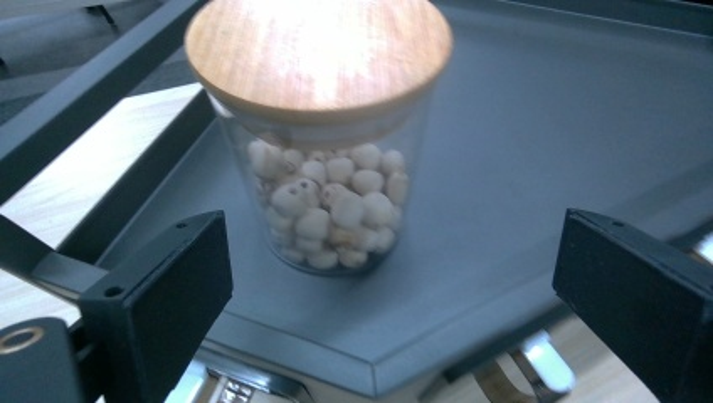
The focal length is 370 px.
the spot at (x=617, y=200) vs the spot at (x=44, y=64) farther - The spot at (x=44, y=64).
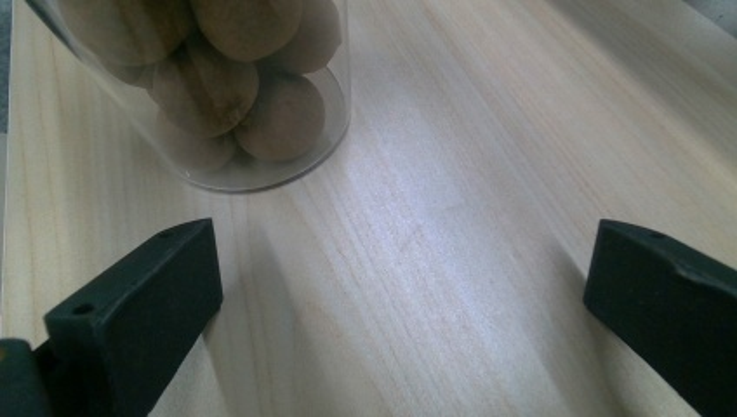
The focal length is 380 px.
the spot at (x=310, y=237) vs the spot at (x=42, y=44) farther - The spot at (x=42, y=44).
